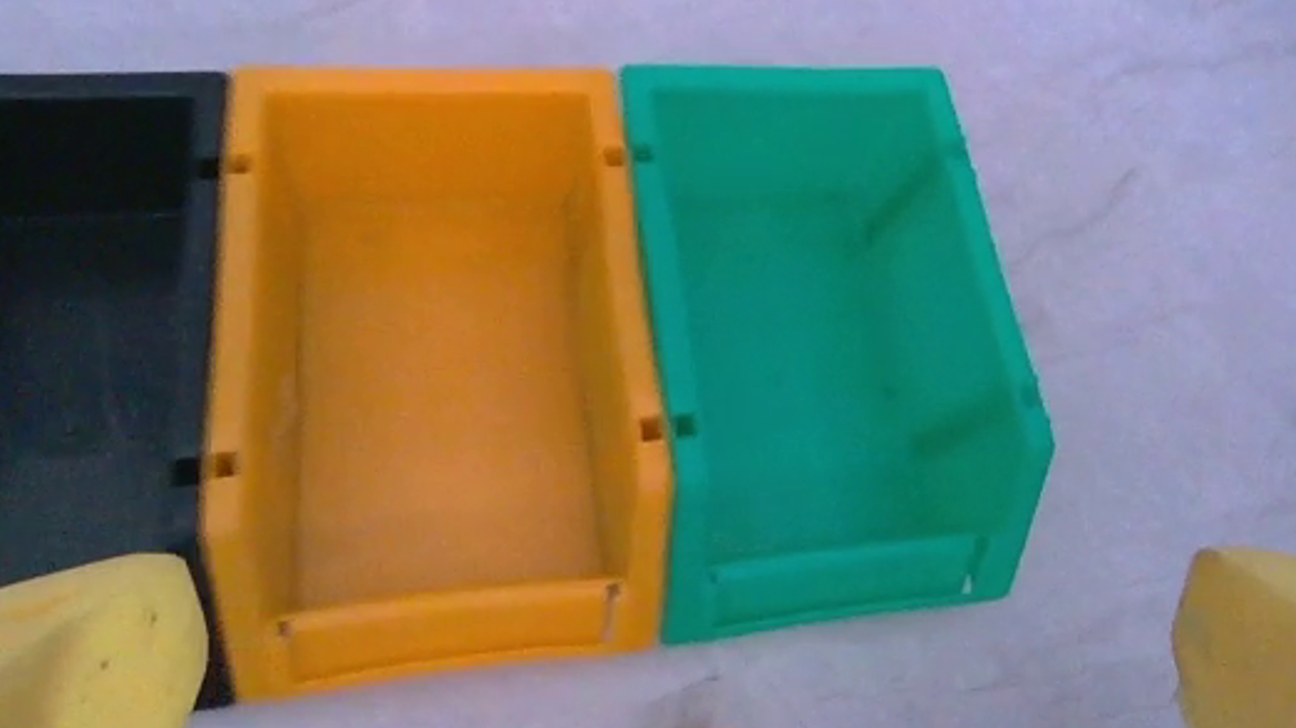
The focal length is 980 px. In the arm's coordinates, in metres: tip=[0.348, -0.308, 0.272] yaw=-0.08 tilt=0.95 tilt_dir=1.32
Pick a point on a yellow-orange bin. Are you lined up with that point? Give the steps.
Yellow-orange bin: pixel (435, 475)
Spot straight below the gripper: (508, 699)
Gap right in the picture ≈ -0.030 m
Gap up in the picture ≈ 0.069 m
Picture right, in the arm's axes = (cos(yaw), sin(yaw)) = (cos(-0.08), sin(-0.08)) = (0.997, -0.080)
Picture up, in the arm's axes = (-sin(yaw), cos(yaw)) = (0.080, 0.997)
Move = gap right · picture right + gap up · picture up = -0.030 · (0.997, -0.080) + 0.069 · (0.080, 0.997) = (-0.024, 0.071) m
New position = tip + move = (0.348, -0.308) + (-0.024, 0.071) = (0.324, -0.237) m
Distance to move = √((-0.024)² + 0.071²) = 0.075 m
Lined up (within 0.02 m)? 0.075 ≥ 0.02, so no
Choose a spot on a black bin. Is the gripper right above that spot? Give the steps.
Black bin: pixel (55, 195)
Spot straight below the gripper: (508, 699)
Gap right in the picture ≈ -0.166 m
Gap up in the picture ≈ 0.155 m
Picture right, in the arm's axes = (cos(yaw), sin(yaw)) = (cos(-0.08), sin(-0.08)) = (0.997, -0.080)
Picture up, in the arm's axes = (-sin(yaw), cos(yaw)) = (0.080, 0.997)
Move = gap right · picture right + gap up · picture up = -0.166 · (0.997, -0.080) + 0.155 · (0.080, 0.997) = (-0.153, 0.168) m
New position = tip + move = (0.348, -0.308) + (-0.153, 0.168) = (0.195, -0.140) m
Distance to move = √((-0.153)² + 0.168²) = 0.227 m
Lined up (within 0.02 m)? 0.227 ≥ 0.02, so no
